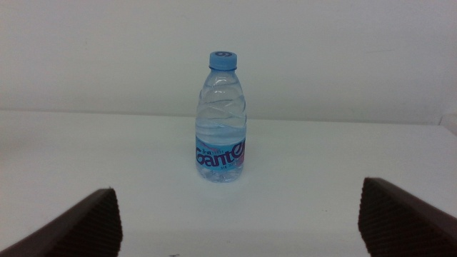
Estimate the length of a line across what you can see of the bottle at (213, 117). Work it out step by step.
Actual size ≈ 6.2 cm
Opposite edges: (196, 117), (245, 117)
Size in the image = 245 - 196 = 49 px
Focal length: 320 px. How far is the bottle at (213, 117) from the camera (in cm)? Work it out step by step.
Distance = focal length · actual size / size in the image = 320 · 6.2 / 49 = 40.5 cm
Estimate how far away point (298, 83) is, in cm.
64.4
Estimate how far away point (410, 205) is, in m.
0.092
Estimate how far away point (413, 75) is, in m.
0.639
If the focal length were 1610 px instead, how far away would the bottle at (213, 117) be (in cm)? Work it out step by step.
Distance = focal length · actual size / size in the image = 1610 · 6.2 / 49 = 203.7 cm
